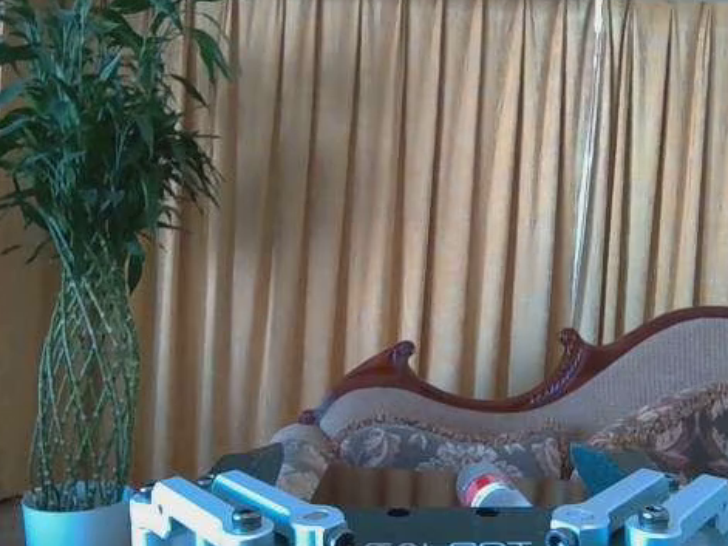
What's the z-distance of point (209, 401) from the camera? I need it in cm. 263.2 cm
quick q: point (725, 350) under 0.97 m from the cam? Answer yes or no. no
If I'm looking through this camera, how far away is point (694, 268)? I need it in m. 2.545 m
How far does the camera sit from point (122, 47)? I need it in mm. 2131 mm
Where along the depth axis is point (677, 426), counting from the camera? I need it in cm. 173.1 cm
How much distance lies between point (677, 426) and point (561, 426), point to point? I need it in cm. 36.1 cm
